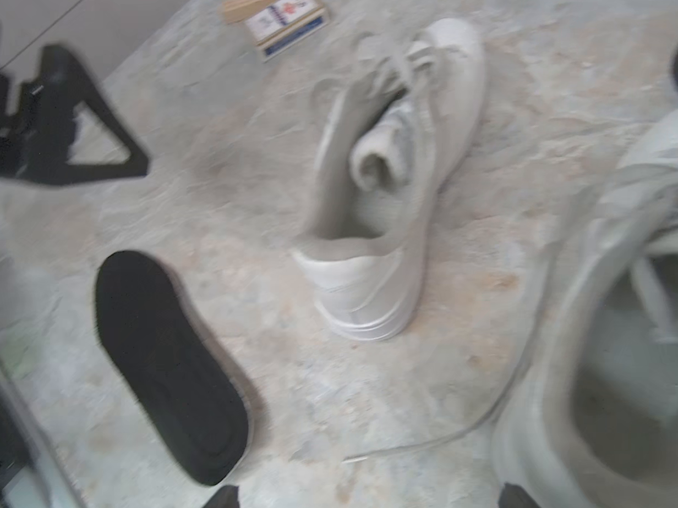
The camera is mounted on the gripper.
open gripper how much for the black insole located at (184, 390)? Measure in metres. 0.070
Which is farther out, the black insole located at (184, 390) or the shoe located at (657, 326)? black insole
